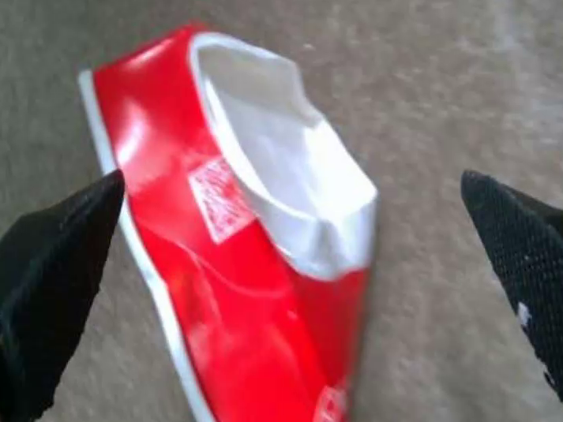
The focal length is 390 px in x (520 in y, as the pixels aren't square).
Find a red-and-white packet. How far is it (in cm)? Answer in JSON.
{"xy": [248, 215], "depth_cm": 17.0}
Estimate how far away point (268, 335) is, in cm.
16.5
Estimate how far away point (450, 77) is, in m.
0.222
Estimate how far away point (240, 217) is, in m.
0.170
